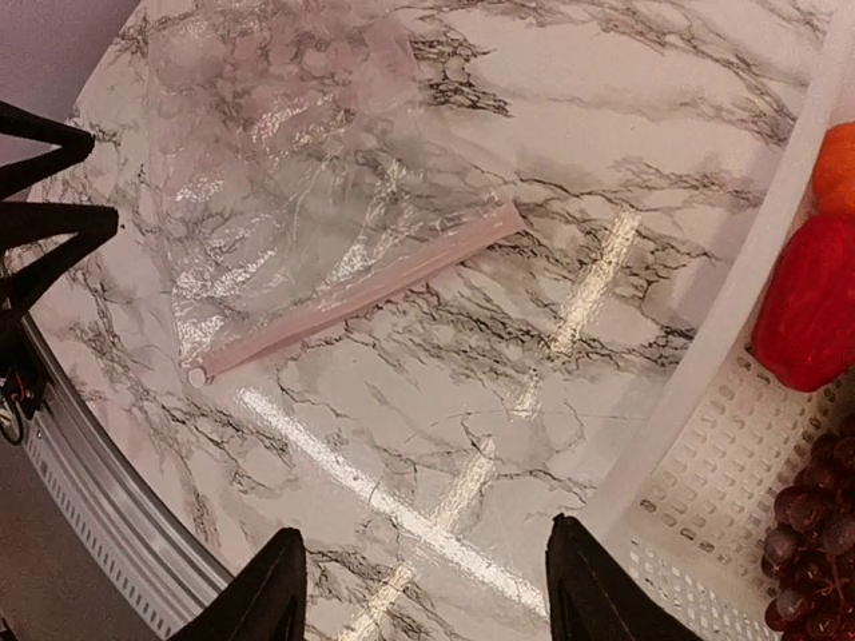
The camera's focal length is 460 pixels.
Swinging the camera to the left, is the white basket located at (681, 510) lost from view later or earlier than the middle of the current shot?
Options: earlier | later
earlier
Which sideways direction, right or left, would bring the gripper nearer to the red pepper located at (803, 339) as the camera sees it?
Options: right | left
right
